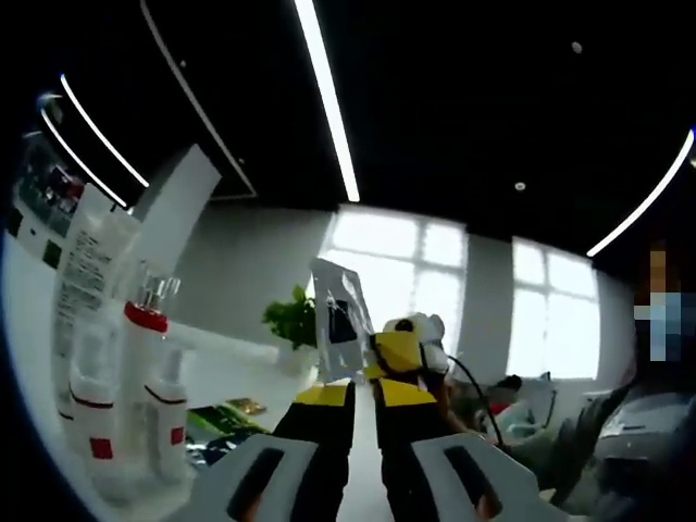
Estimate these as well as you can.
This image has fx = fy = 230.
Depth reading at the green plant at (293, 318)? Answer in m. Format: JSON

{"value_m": 0.96}

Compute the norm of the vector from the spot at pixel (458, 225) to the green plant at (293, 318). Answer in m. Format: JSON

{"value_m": 2.55}

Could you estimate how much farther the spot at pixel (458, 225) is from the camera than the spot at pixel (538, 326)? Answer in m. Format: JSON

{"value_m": 0.70}

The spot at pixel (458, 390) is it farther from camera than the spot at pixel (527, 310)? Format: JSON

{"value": false}

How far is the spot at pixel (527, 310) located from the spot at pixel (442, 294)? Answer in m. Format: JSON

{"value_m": 1.13}

